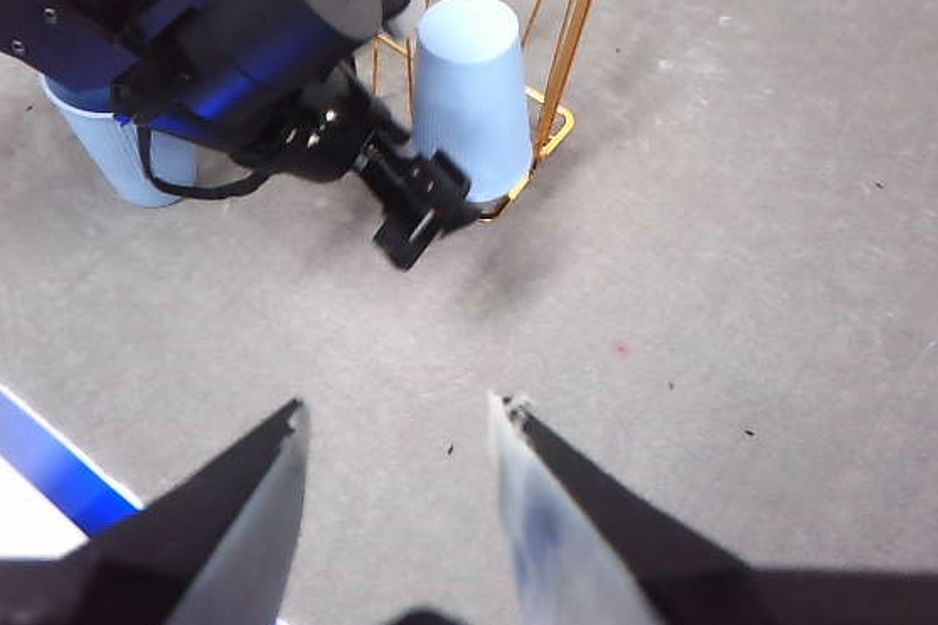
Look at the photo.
Operator: How far forward, along the gripper's axis, is the blue cup at (470, 63) from the tips of the jaws?
A: 0.606 m
B: 0.304 m
Robot: B
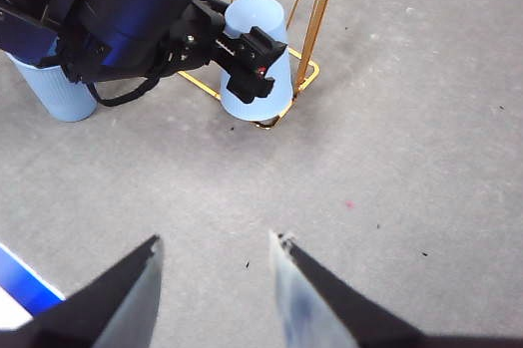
Operator: How far forward, along the gripper's axis, is the blue cup at (250, 11) from the tips of the jaws?
A: 0.318 m
B: 0.663 m
Robot: A
